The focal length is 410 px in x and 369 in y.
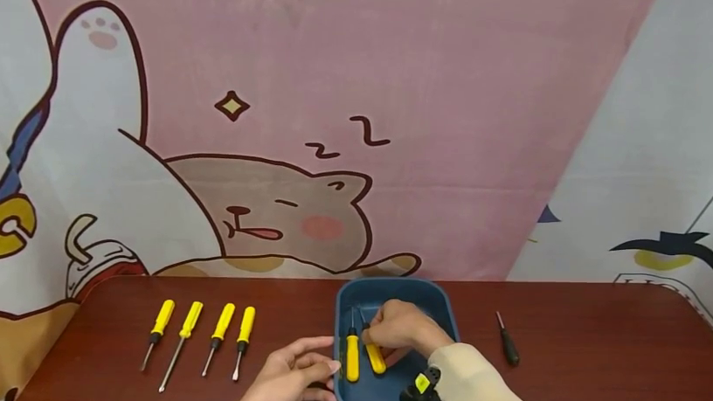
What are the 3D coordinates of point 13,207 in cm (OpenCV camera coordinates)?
(-42.9, 0.8, 48.1)

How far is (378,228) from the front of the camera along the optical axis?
24.83 inches

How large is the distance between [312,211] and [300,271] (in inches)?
6.30

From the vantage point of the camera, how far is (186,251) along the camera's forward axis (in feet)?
2.212

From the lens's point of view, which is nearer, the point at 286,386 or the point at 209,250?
the point at 286,386

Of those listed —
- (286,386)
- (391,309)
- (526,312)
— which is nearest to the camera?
(286,386)

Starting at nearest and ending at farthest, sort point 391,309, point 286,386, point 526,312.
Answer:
point 286,386 < point 391,309 < point 526,312

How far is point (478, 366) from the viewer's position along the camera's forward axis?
16.28 inches

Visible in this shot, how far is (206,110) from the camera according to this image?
496 mm

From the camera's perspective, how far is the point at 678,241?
2.161ft

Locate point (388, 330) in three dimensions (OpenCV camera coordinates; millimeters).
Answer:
(40, 181, 503)

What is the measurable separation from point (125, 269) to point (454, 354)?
0.594 m

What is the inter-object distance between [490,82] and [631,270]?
0.463m

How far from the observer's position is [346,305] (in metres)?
0.621

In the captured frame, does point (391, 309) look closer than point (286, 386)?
No

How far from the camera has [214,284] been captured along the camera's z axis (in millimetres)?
700

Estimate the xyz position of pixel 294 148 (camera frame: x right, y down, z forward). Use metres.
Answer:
(-0.080, -0.073, 0.534)

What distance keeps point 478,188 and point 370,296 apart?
0.773 feet

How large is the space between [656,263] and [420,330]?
18.13 inches

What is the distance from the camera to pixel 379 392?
20.67 inches

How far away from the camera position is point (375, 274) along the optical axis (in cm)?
70.4

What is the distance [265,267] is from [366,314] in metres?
0.200
